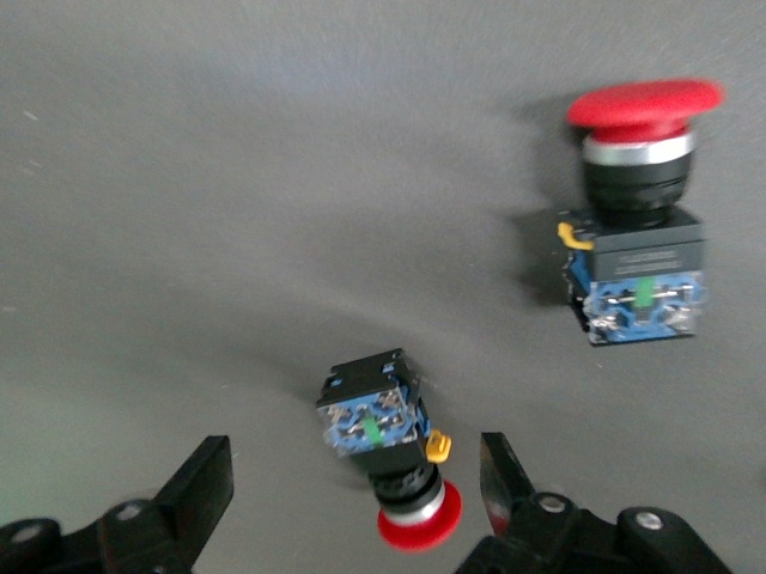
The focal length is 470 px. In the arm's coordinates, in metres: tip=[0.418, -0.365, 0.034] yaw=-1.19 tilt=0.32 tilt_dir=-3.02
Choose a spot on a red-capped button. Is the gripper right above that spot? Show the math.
Red-capped button: pixel (642, 110)
Spot straight below the gripper: (361, 447)
Offset right in the picture ≈ 0.080 m
Offset up in the picture ≈ 0.117 m
Picture right, in the arm's axes = (cos(yaw), sin(yaw)) = (cos(-1.19), sin(-1.19)) = (0.372, -0.928)
Picture up, in the arm's axes = (-sin(yaw), cos(yaw)) = (0.928, 0.372)
Move = offset right × picture right + offset up × picture up = 0.080 × (0.372, -0.928) + 0.117 × (0.928, 0.372) = (0.138, -0.031) m
Target = tip + move = (0.418, -0.365) + (0.138, -0.031) = (0.556, -0.396) m
Distance to move = √(0.138² + (-0.031)²) = 0.141 m
Lined up (within 0.02 m)? 0.141 ≥ 0.02, so no
